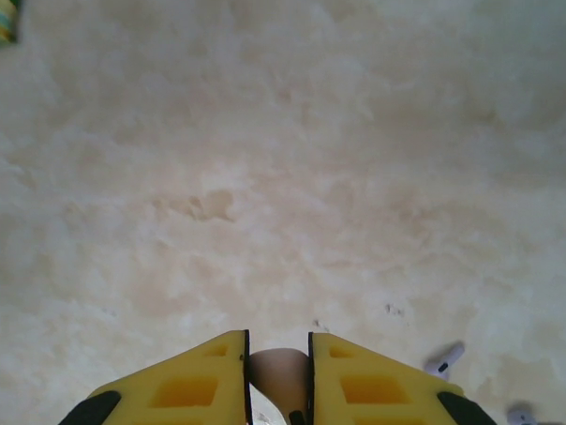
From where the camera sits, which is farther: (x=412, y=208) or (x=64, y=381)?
(x=64, y=381)

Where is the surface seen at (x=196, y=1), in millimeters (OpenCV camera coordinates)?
(-82, -198, 343)

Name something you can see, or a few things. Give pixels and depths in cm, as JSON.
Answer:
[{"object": "purple earbuds", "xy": [444, 359], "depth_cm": 24.6}]

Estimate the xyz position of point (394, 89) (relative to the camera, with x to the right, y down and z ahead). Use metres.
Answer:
(0.086, -0.095, 0.285)

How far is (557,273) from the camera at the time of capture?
240 mm

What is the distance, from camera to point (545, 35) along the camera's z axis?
0.865ft

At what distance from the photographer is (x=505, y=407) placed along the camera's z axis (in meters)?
0.23

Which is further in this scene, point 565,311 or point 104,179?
point 104,179

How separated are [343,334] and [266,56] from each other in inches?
9.24

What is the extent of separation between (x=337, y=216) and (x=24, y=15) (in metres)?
0.41

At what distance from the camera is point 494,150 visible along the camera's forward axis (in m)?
0.26

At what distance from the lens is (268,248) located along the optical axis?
0.29 meters

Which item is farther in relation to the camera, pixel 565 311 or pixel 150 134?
pixel 150 134

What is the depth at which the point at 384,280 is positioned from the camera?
26.5cm

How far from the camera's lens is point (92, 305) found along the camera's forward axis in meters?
0.32

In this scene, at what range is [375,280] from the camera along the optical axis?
267 millimetres

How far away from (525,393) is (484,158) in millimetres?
157

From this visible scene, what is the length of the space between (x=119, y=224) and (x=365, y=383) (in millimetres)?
305
